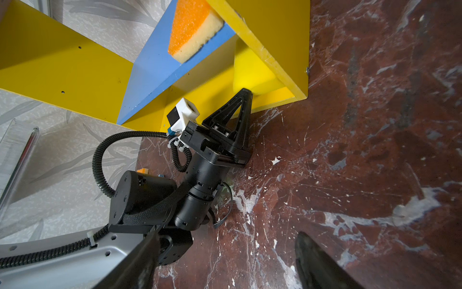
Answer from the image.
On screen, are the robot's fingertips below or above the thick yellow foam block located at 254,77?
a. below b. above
a
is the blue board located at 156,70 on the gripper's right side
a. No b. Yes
a
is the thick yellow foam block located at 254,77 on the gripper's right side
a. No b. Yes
b
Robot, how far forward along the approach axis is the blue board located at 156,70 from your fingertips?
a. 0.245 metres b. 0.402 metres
a
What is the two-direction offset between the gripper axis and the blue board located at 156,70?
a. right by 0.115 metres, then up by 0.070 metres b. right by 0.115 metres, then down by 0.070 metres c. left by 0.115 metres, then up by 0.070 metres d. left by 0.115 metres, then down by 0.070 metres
c
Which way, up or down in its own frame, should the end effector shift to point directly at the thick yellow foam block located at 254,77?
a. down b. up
b
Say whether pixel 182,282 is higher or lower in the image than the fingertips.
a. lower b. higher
a
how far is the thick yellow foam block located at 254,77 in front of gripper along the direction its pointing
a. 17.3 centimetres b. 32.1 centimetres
a
